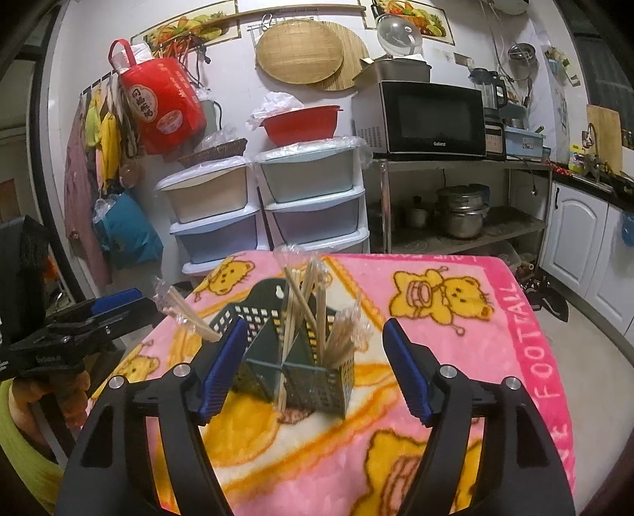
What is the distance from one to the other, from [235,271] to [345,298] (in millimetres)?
340

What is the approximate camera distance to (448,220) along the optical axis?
0.93 m

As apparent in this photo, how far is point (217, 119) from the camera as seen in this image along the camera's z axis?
2.904ft

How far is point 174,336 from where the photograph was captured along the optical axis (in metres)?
0.45

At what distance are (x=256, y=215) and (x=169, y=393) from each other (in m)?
0.81

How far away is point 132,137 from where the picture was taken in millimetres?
803

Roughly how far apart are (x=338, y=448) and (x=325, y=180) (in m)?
0.71

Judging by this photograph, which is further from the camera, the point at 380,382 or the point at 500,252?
the point at 500,252

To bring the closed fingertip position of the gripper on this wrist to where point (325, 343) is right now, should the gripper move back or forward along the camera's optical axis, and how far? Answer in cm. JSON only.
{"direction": "forward", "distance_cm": 8.9}

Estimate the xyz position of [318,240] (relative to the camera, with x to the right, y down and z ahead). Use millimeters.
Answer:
(15, -73, 862)

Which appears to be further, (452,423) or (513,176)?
(513,176)

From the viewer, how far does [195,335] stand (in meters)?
0.44

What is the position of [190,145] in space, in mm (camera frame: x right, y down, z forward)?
(-527, -491, 856)

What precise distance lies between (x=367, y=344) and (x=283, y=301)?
176 millimetres

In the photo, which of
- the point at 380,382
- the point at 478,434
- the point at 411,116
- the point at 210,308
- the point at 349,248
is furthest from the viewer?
the point at 349,248

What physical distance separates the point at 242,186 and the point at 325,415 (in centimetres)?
72.1

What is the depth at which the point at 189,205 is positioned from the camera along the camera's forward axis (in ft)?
2.45

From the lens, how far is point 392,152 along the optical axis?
2.354 feet

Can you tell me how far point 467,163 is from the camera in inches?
28.50

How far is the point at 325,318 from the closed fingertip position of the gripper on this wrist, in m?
0.08

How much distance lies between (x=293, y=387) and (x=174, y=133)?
3.072 ft

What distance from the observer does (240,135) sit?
75.4 centimetres

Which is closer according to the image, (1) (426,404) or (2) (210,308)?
(1) (426,404)

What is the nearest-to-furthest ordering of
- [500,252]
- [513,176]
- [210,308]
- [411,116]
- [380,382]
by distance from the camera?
1. [380,382]
2. [210,308]
3. [411,116]
4. [500,252]
5. [513,176]

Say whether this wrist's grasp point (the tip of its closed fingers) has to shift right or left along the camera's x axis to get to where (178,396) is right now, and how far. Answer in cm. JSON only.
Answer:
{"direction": "left", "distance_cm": 4.5}

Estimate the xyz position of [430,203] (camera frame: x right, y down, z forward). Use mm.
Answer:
(571, -283, 1080)

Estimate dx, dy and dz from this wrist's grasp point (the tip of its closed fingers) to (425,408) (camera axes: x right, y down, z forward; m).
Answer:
(0.034, 0.010, -0.068)
